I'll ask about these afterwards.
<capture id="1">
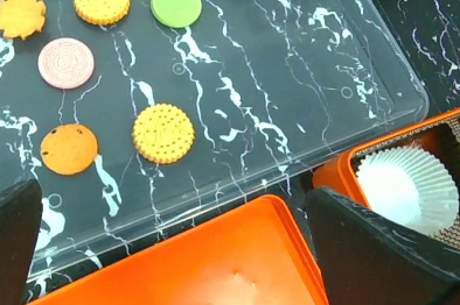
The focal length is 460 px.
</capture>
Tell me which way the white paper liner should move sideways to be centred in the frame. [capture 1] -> left
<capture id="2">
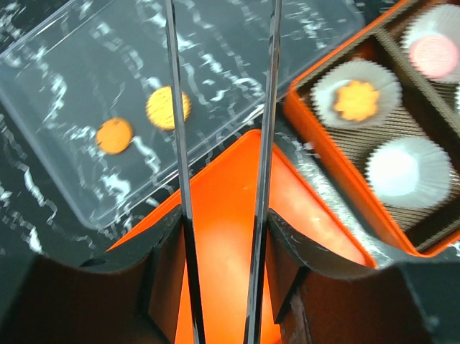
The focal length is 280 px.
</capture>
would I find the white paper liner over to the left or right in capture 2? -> right
